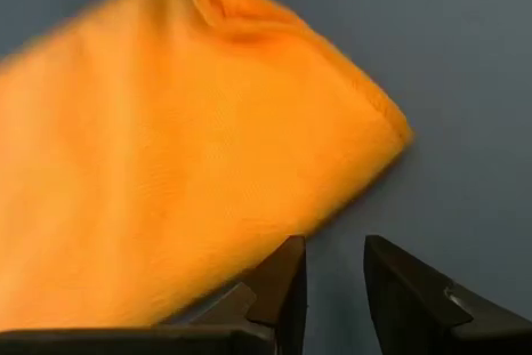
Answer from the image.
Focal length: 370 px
how much do we translate the arm in the plane at right angles to the fingers to target the towel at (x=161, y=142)
a. right: 63 millimetres and up: 25 millimetres b. left: 63 millimetres and up: 25 millimetres c. right: 63 millimetres and down: 25 millimetres d. left: 63 millimetres and down: 25 millimetres
b. left: 63 millimetres and up: 25 millimetres
Advance the TCP 70 millimetres along its approach direction: would it remain short of the towel?
a. No b. Yes
a. No
